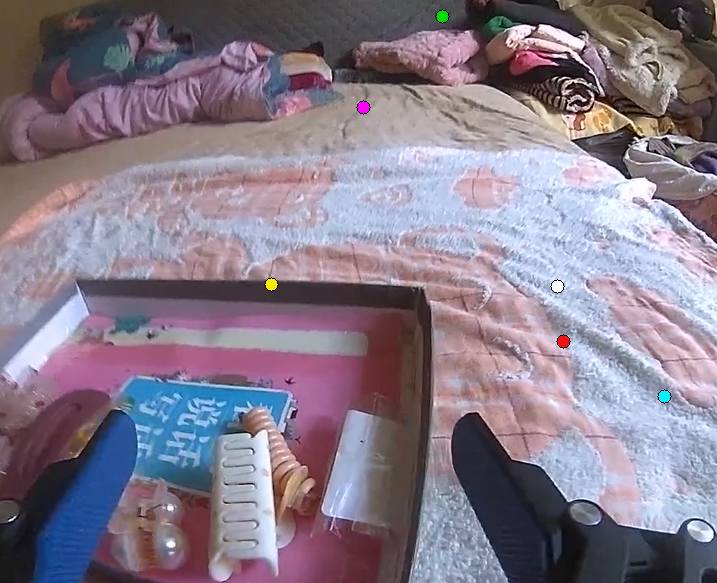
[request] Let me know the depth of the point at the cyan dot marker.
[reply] Approximately 0.251 m.
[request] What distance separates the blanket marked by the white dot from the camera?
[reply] The blanket marked by the white dot sits about 0.372 m away.
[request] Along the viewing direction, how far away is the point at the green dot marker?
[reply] About 1.648 m.
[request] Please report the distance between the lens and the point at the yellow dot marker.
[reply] 0.332 m.
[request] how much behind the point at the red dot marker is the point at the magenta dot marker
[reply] About 0.826 m.
